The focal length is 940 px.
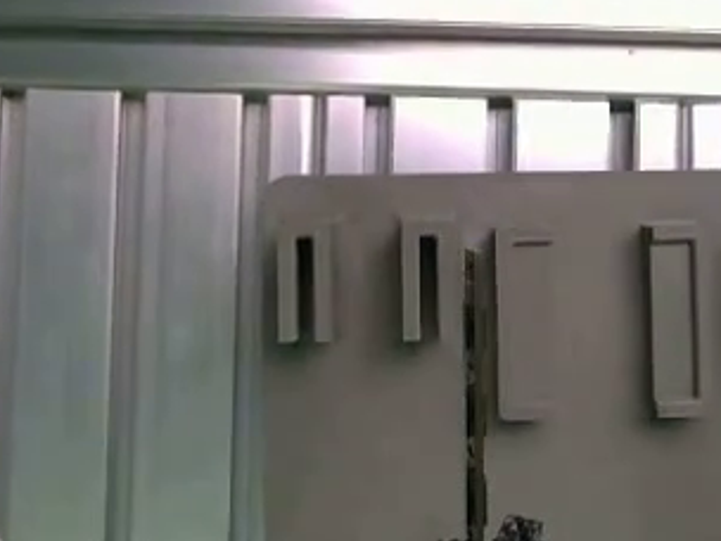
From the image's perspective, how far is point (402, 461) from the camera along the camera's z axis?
29.8cm

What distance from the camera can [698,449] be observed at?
29.2cm

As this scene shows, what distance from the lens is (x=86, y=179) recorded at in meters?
0.30

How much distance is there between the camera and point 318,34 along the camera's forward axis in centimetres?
30.1

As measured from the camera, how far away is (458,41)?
0.30 metres

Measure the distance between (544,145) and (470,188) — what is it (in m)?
0.03

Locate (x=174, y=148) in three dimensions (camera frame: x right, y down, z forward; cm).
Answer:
(-5.9, -3.9, 30.3)

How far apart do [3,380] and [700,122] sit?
23.8cm

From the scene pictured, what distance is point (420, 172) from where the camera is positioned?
29.8cm

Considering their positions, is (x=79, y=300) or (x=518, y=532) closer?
(x=518, y=532)

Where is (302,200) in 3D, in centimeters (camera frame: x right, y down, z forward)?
(-1.8, -2.2, 29.6)

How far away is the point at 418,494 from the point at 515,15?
154 mm

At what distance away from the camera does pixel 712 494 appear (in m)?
0.29

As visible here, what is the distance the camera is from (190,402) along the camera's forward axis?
1.004ft

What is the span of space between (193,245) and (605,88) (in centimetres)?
14.1

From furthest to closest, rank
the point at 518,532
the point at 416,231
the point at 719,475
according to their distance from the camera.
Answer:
the point at 719,475
the point at 416,231
the point at 518,532

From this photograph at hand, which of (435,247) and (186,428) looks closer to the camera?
(435,247)

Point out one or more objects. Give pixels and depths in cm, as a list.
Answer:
- ribbed metal bench (17, 364): 30.9 cm
- grey slotted holder plate (608, 527): 29.5 cm
